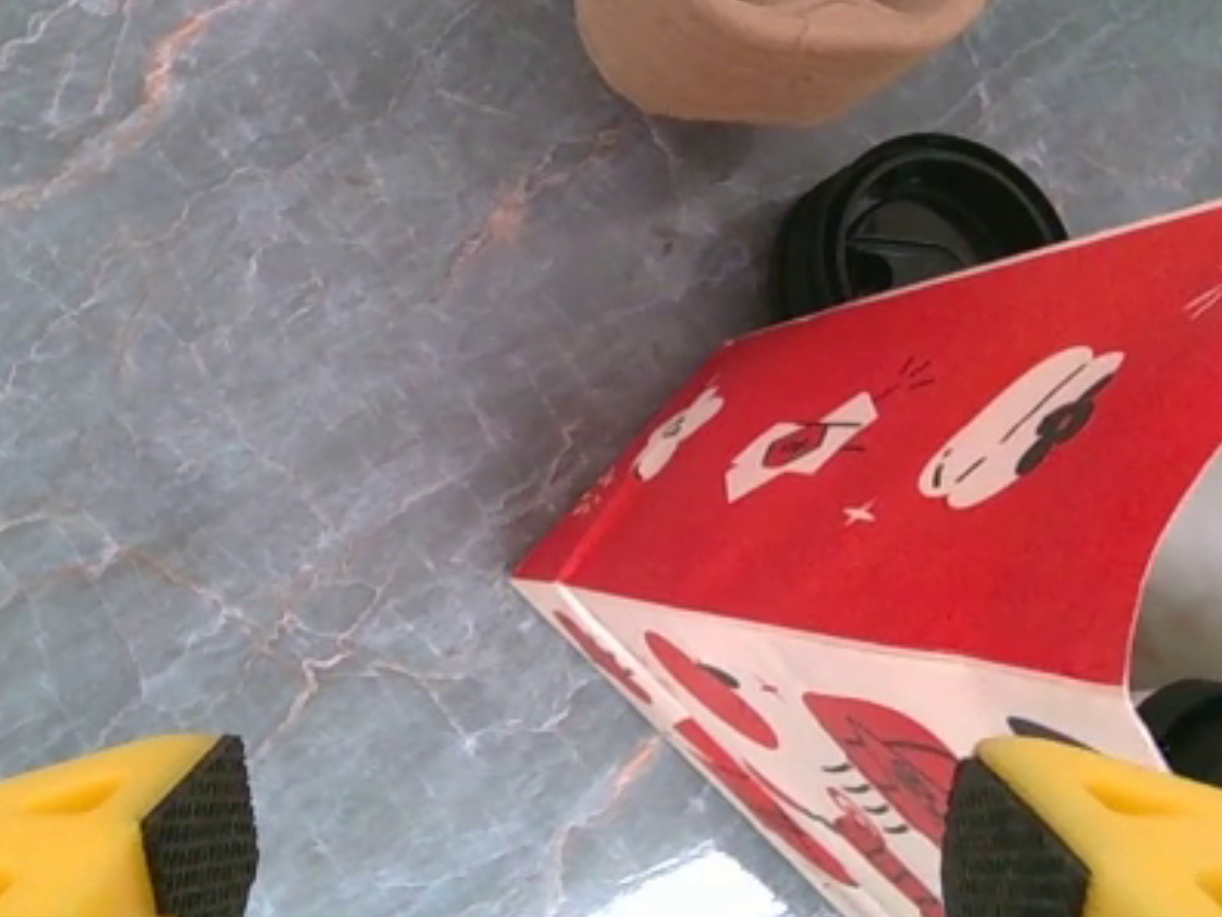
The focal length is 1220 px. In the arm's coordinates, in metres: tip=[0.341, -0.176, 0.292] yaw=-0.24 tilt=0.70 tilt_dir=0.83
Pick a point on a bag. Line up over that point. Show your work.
Bag: pixel (884, 541)
Going straight down, the gripper lands at: (253, 600)
Offset right in the picture ≈ 0.084 m
Offset up in the picture ≈ 0.018 m
Picture right, in the arm's axes = (cos(yaw), sin(yaw)) = (cos(-0.24), sin(-0.24)) = (0.971, -0.238)
Picture up, in the arm's axes = (-sin(yaw), cos(yaw)) = (0.238, 0.971)
Move = offset right × picture right + offset up × picture up = 0.084 × (0.971, -0.238) + 0.018 × (0.238, 0.971) = (0.086, -0.003) m
Target = tip + move = (0.341, -0.176) + (0.086, -0.003) = (0.427, -0.179) m
Distance to move = √(0.086² + (-0.003)²) = 0.086 m
Lined up already (within 0.02 m)? 0.086 ≥ 0.02, so no
